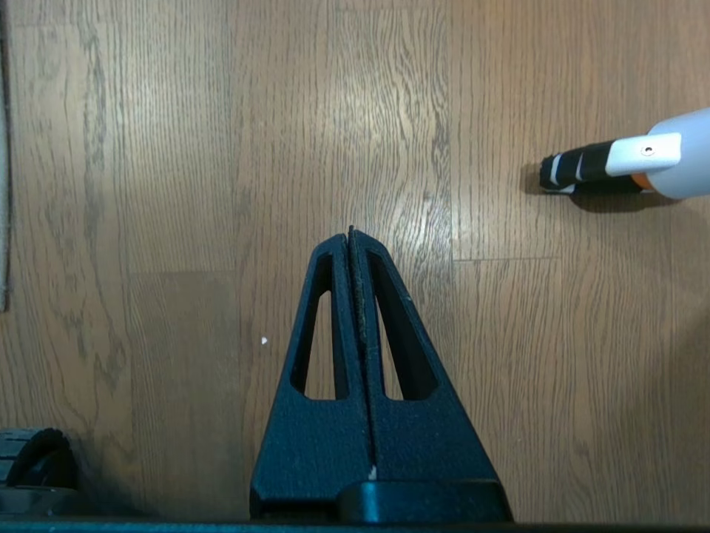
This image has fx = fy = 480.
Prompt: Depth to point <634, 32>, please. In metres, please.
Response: 0.589 meters

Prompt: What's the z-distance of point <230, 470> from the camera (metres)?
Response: 0.550 meters

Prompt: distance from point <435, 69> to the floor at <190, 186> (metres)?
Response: 0.318 meters

